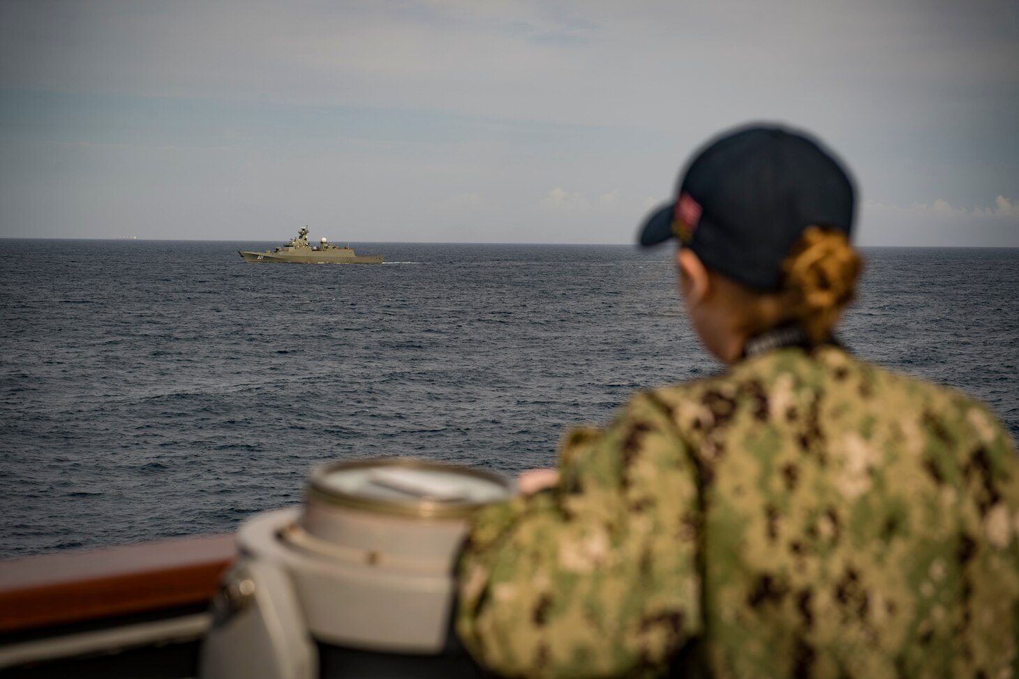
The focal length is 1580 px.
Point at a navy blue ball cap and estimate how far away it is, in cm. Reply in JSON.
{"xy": [753, 203], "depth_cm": 172.1}
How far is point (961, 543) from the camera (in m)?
1.703
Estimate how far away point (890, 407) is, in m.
1.681
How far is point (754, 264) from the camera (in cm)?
173.2
